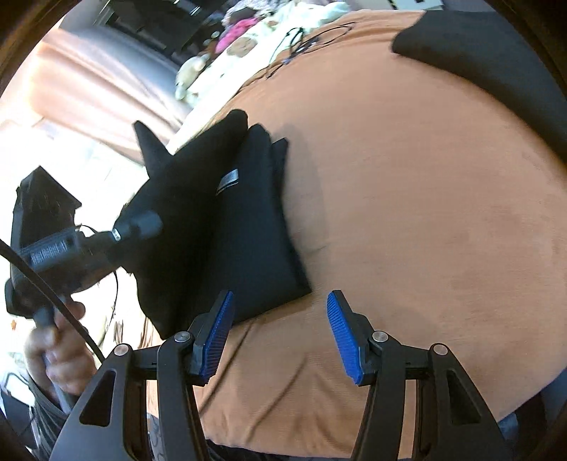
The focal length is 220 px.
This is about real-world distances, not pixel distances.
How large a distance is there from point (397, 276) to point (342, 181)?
11.4cm

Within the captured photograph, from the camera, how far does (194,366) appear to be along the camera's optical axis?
0.214ft

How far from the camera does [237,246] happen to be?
23.4cm

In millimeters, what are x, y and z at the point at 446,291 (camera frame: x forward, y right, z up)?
(111, 112, -35)

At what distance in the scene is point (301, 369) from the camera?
6.02 inches

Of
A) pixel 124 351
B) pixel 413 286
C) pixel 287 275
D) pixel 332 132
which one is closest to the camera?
pixel 124 351

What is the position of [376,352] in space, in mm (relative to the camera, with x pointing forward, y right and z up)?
(71, 38, -45)

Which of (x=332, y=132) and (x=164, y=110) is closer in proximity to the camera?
(x=332, y=132)

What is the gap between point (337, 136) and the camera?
24.6 cm

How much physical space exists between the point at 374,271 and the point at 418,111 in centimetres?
18.9

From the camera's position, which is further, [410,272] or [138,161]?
[138,161]

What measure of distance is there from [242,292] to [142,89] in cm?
162.6

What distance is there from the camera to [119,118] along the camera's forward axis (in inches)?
45.79

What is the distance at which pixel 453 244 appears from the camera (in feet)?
0.391

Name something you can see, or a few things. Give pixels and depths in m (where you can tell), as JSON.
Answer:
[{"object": "garment", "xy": [240, 234], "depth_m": 0.240}, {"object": "bed", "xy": [425, 213]}]

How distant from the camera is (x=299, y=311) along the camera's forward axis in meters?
0.180

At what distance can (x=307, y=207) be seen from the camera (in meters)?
0.228

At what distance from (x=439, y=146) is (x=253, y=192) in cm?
21.2
